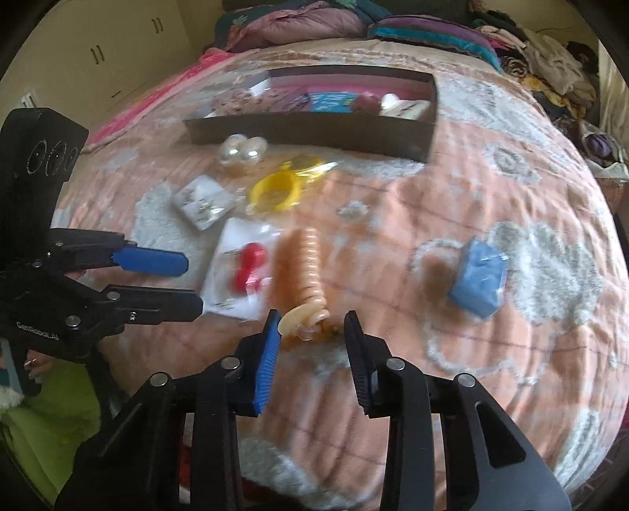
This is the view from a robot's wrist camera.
- farthest of pixel (258, 326) and the small blue box at (478, 275): Pixel (258, 326).
- greater camera distance (pixel (174, 118), pixel (317, 100)): Pixel (174, 118).
- pixel (486, 278) observed depth: 10.8 centimetres.
- pixel (493, 200) observed depth: 15.5 centimetres.
- range to pixel (144, 320): 9.2 centimetres.
- estimated depth of pixel (131, 263): 14.0 centimetres.
